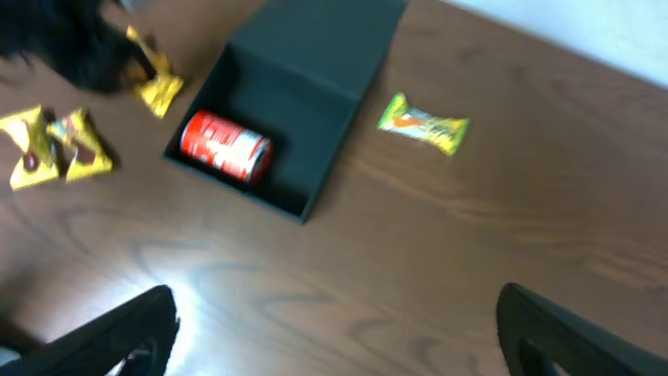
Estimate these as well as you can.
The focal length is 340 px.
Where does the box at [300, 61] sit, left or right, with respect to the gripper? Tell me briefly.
Easy: left.
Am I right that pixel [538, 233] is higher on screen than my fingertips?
Yes.
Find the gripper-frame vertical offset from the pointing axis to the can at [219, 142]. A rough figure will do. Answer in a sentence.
Move the gripper 6 cm down.
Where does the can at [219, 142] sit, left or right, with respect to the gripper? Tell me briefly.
Easy: left.
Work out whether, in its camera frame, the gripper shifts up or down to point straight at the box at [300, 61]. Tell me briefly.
Direction: up.
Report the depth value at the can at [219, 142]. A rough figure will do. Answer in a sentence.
I'd say 44 cm.
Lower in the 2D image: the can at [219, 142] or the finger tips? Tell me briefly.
In the 2D image, the finger tips appear lower than the can at [219, 142].
